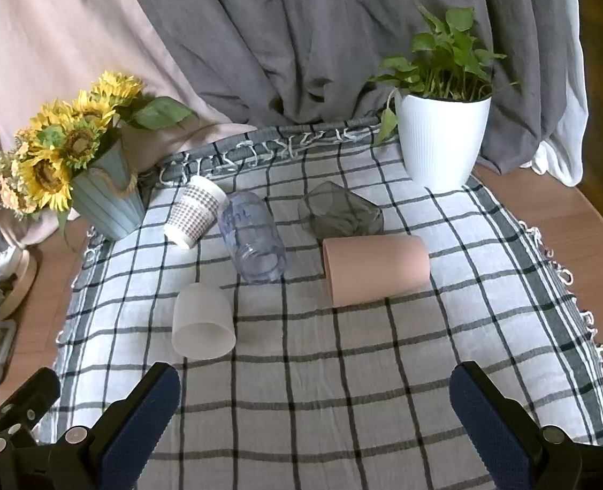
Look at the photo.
How far does the spot at pixel (37, 310) sit from the spot at pixel (248, 410)? I need it in centimeters. Answer: The distance of the spot at pixel (248, 410) from the spot at pixel (37, 310) is about 48.2 centimetres.
Does the camera see the spot at pixel (335, 82) from a shorter distance than the spot at pixel (484, 227)? Answer: No
Tell me how far it is between the spot at pixel (335, 82) and the spot at pixel (209, 90). I need it in centimeters. Answer: The distance from the spot at pixel (335, 82) to the spot at pixel (209, 90) is 25.3 centimetres.
Judging from the image, how far is the spot at pixel (484, 227) from the spot at pixel (507, 32)? I need it in centimeters. Answer: The distance from the spot at pixel (484, 227) to the spot at pixel (507, 32) is 30.2 centimetres.
Who's closer to the camera, the spot at pixel (52, 180) or the spot at pixel (37, 310)? Answer: Between the spot at pixel (52, 180) and the spot at pixel (37, 310), the one that comes first in depth is the spot at pixel (52, 180).
At what distance from the camera does the spot at pixel (507, 32) appear? I need it in centimeters. Answer: The depth at the spot at pixel (507, 32) is 33.8 centimetres.
Work out how far the spot at pixel (248, 410) is from the camera's viewpoint. I need it in centimeters. Answer: The spot at pixel (248, 410) lies at roughly 29.9 centimetres from the camera.
How far does the camera sit from the spot at pixel (209, 90)? I need it in centimeters. Answer: The spot at pixel (209, 90) lies at roughly 58.0 centimetres from the camera.
